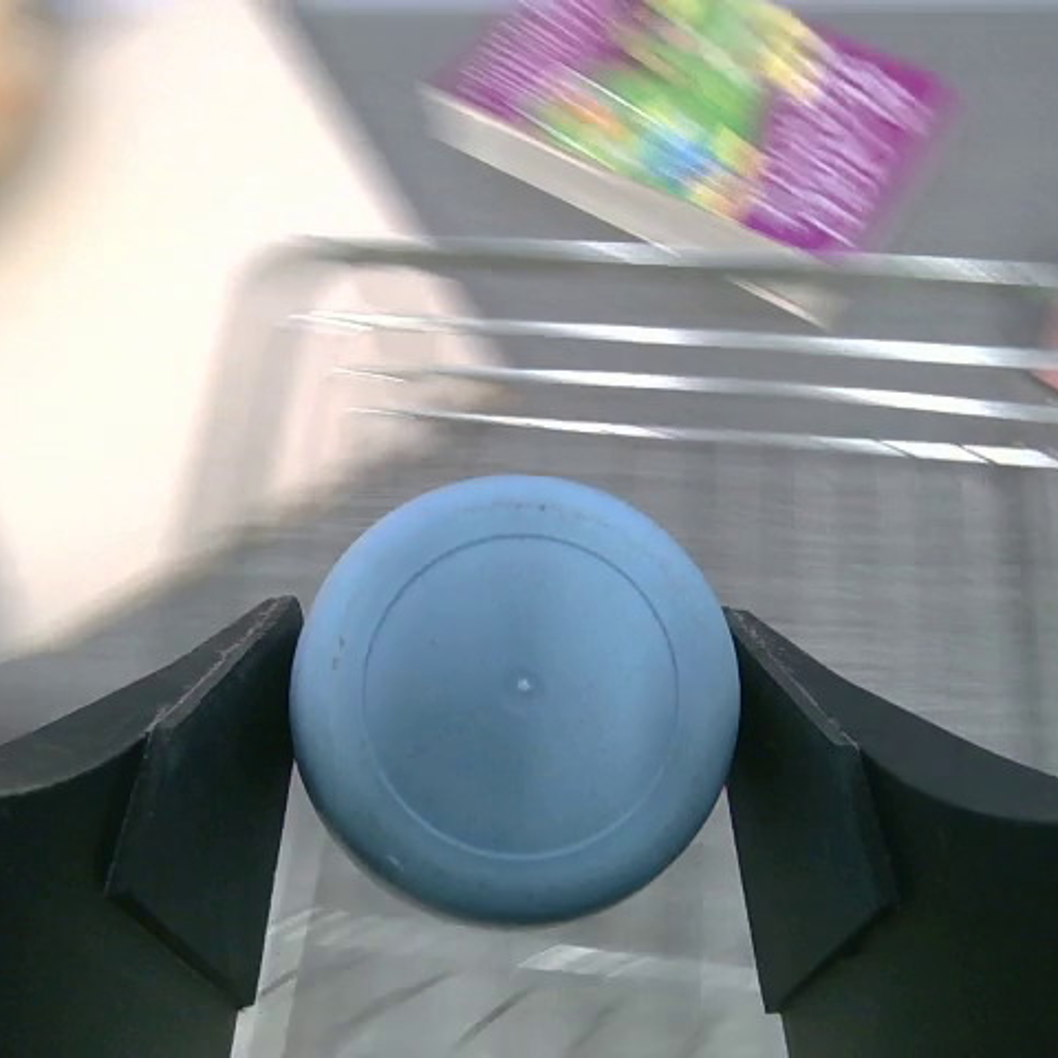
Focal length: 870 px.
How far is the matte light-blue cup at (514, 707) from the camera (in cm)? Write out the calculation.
True size ≈ 5.1 cm
Opposite edges: (514, 477), (514, 922)
Size in pixels = 922 - 477 = 445 px
Distance = focal length × true size / size in pixels = 870 × 5.1 / 445 = 10.0 cm
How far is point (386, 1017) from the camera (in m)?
0.31
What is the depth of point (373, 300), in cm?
40.6
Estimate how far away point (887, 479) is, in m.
0.36
